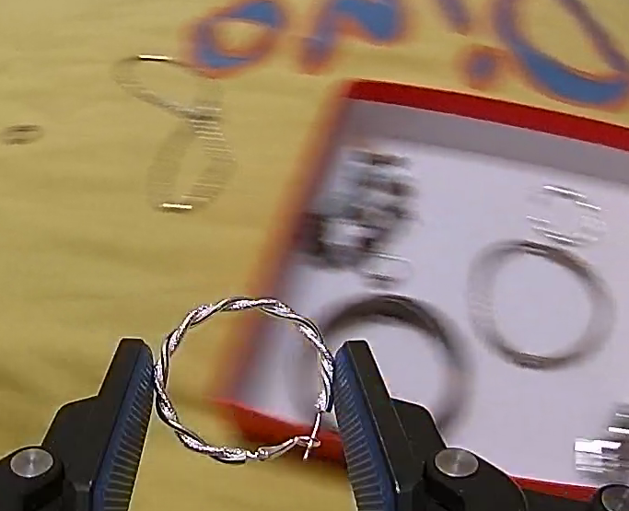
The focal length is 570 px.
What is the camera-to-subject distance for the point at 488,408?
0.780 feet

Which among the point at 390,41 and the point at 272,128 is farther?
the point at 390,41

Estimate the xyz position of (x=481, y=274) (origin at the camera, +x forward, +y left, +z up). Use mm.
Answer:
(281, -85, -11)

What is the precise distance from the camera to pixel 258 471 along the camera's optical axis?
0.723 ft

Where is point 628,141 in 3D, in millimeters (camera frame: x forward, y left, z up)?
(293, -186, 62)

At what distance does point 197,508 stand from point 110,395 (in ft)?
0.450

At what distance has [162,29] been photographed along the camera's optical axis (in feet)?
1.391

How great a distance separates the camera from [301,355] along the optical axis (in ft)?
0.838

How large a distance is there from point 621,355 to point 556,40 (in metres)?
0.278

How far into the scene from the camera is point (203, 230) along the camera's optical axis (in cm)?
29.8

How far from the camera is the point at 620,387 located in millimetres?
238

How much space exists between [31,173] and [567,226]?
32.3 cm

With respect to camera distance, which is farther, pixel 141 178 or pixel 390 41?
pixel 390 41

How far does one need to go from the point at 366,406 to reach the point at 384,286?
0.181 meters

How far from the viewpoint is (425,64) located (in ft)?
1.241

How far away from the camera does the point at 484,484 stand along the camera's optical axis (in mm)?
77

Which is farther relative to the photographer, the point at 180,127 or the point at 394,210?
the point at 180,127
